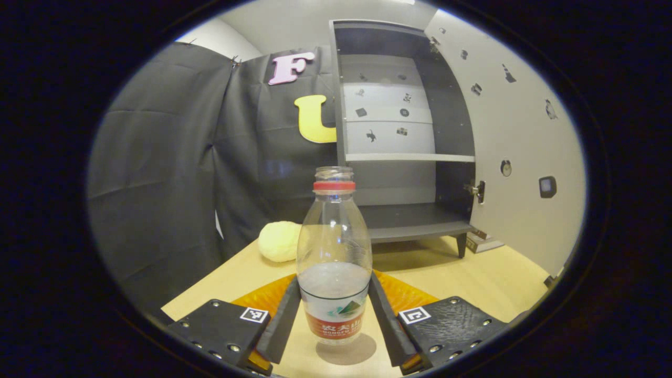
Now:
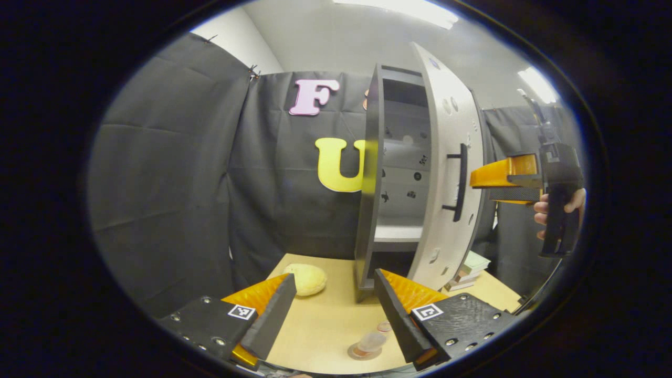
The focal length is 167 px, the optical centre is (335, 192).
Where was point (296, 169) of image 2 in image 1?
[277, 128]
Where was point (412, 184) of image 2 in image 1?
[401, 120]
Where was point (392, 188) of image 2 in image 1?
[378, 126]
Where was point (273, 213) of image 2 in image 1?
[257, 177]
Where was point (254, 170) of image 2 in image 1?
[237, 137]
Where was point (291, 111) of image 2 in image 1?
[270, 82]
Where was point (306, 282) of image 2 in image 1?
[277, 236]
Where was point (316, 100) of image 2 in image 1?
[293, 69]
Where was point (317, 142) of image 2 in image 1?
[296, 101]
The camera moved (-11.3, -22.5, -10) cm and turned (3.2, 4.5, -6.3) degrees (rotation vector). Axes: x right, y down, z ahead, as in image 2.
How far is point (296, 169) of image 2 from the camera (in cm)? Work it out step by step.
Same point in image 1: (277, 128)
Lens distortion: too large to triangulate
Depth by eye ≈ 86.9 cm
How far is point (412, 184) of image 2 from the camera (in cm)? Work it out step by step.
Same point in image 1: (401, 120)
Lens distortion: too large to triangulate
Depth by eye ≈ 73.4 cm
